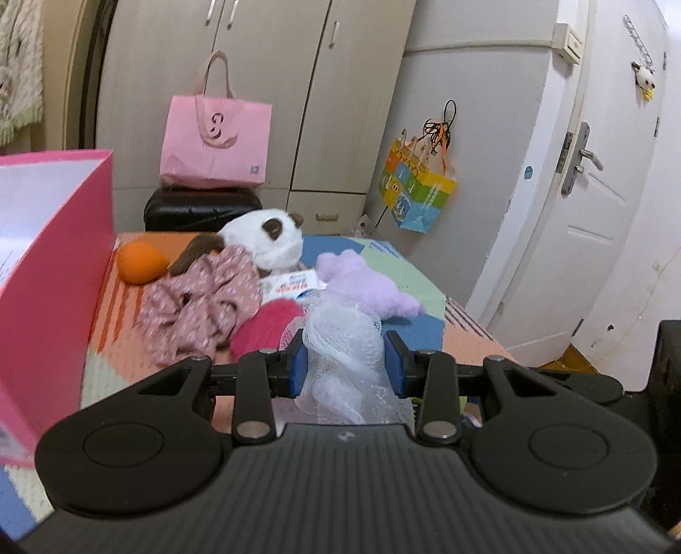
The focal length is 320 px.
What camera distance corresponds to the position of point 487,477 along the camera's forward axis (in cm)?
4.3

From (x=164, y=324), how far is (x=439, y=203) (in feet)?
2.748

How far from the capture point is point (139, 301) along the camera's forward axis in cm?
24.1

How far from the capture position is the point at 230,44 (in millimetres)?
764

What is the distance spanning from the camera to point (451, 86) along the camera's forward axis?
2.886 ft

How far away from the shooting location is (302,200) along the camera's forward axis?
118.5 centimetres

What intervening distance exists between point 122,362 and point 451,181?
0.871 meters

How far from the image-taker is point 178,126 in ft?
2.471

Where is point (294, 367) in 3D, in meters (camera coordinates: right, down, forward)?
(-0.018, 0.036, 0.107)

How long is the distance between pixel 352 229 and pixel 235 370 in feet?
4.080

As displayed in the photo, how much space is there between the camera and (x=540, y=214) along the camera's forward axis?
2.495ft

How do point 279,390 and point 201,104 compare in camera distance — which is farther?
point 201,104

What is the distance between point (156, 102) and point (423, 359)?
1020 mm

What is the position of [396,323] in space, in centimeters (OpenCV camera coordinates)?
(5.2, 5.9, 31.1)

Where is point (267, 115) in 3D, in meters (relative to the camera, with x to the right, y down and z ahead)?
(-0.232, -0.446, 0.865)

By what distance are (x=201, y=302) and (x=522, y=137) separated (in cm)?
79.5

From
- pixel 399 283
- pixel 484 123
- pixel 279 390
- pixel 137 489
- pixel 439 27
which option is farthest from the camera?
pixel 439 27

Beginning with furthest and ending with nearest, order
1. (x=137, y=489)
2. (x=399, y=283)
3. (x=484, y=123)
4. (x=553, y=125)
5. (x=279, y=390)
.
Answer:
1. (x=484, y=123)
2. (x=553, y=125)
3. (x=399, y=283)
4. (x=279, y=390)
5. (x=137, y=489)

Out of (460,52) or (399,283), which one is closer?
(399,283)

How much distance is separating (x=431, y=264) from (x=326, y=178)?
512 mm

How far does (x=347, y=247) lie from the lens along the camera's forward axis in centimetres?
44.8

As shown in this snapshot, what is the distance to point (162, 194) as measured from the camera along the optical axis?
0.796m
